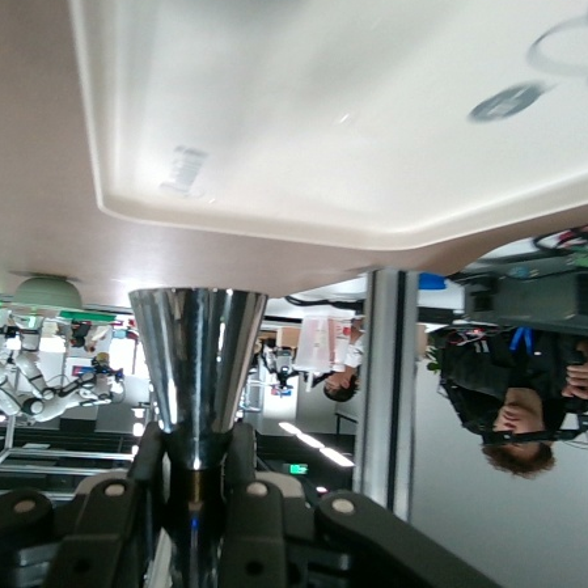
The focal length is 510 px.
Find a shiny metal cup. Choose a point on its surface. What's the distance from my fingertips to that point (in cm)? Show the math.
Where the fingertips would meet: at (197, 471), depth: about 16.4 cm
Shiny metal cup: at (197, 331), depth: about 13.5 cm
Ahead = object depth - fingertip depth = 13.5 - 16.4 = -2.9 cm
Right of the fingertips: about 0.2 cm
Down from the fingertips: about -4.8 cm
Straight-line distance = sqrt(ahead^2 + right^2 + down^2) = sqrt((-2.9)^2 + 0.2^2 + (-4.8)^2) = 5.6 cm
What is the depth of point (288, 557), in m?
0.09
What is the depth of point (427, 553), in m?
0.10
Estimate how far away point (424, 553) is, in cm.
9.5
